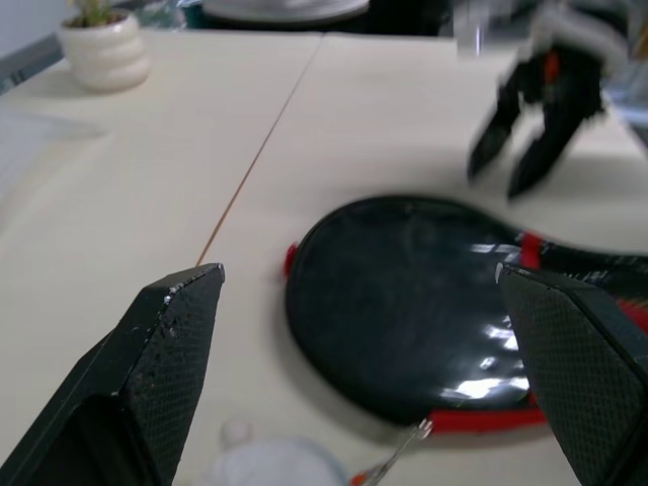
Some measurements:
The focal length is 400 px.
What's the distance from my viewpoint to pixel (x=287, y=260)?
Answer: 0.284 metres.
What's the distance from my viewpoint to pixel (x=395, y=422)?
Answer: 0.210 metres.
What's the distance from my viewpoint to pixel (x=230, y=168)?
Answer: 0.387 metres.
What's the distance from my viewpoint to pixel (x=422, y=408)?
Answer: 0.209 metres.
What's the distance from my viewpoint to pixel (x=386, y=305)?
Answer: 0.258 metres.
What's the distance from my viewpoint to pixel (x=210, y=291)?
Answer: 0.091 metres.
